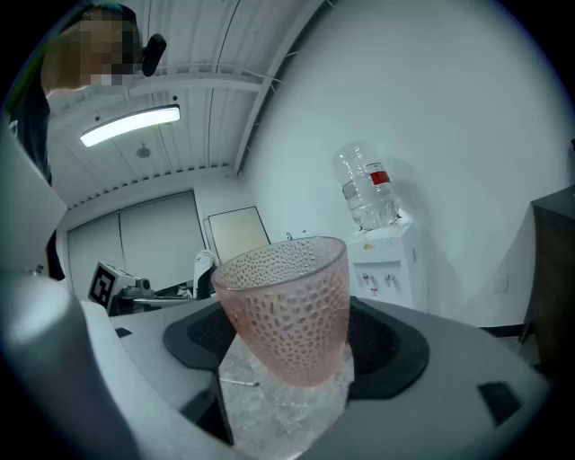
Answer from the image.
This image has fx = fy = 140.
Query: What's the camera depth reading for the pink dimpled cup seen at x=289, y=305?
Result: From the look of it, the pink dimpled cup seen at x=289, y=305 is 0.049 m from the camera.
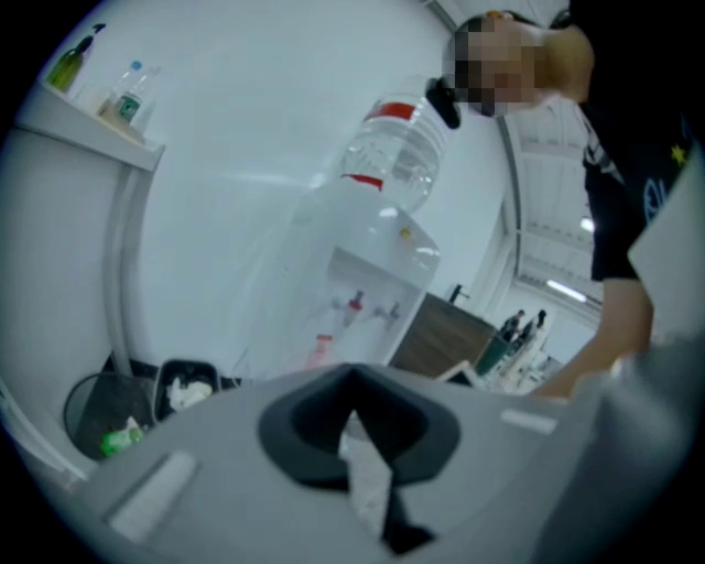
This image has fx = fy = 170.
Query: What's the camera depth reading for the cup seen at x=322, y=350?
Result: From the look of it, the cup seen at x=322, y=350 is 0.308 m from the camera.
